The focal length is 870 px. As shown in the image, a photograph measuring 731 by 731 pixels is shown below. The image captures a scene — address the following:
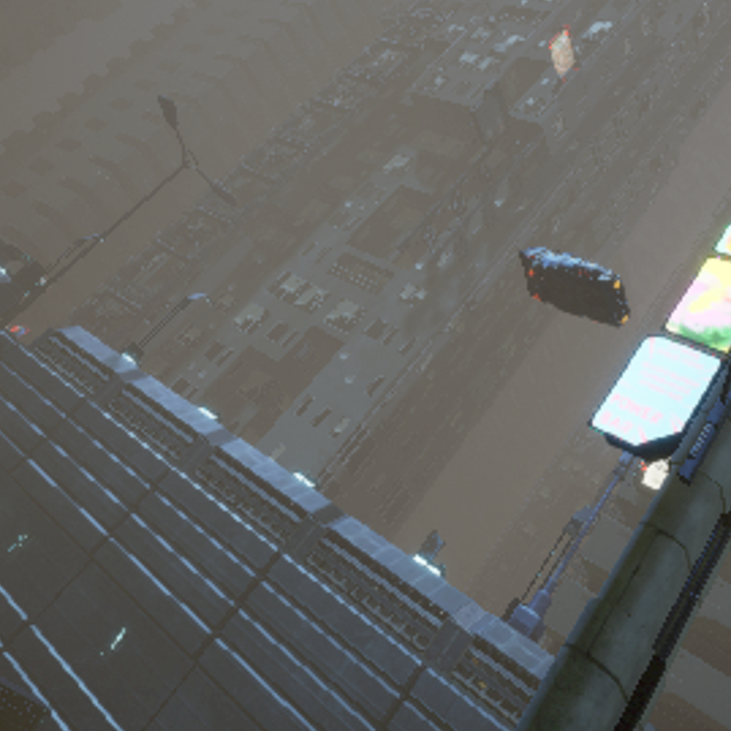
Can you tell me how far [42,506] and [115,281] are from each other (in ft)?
95.3

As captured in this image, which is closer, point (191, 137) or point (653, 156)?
point (653, 156)

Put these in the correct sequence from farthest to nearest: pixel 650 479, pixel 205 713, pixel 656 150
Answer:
1. pixel 656 150
2. pixel 650 479
3. pixel 205 713

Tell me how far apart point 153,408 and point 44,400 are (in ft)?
16.0

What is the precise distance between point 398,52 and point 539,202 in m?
22.0

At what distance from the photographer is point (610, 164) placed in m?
61.4

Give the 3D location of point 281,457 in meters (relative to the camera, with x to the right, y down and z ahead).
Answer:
(-4.22, 4.39, 49.94)

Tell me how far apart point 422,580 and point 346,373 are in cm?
2491

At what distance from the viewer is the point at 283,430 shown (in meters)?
51.0

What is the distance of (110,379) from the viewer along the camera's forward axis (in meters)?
37.4

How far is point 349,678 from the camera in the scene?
26.0 m

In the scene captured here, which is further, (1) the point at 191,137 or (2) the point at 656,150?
(1) the point at 191,137

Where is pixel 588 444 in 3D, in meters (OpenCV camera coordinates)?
(18.23, 5.85, 71.51)

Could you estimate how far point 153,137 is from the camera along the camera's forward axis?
248 feet

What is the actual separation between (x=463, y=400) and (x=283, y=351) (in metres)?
11.5

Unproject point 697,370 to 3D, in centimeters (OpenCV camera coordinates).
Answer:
(513, 4, 1320)

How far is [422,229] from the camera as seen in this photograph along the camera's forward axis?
53261 millimetres

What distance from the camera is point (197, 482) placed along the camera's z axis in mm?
32537

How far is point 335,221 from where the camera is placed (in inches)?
2368

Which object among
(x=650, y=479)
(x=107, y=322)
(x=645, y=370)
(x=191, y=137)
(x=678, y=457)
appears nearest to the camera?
(x=678, y=457)

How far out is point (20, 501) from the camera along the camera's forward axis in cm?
3490

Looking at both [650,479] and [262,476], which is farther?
[650,479]

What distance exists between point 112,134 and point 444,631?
63868 mm
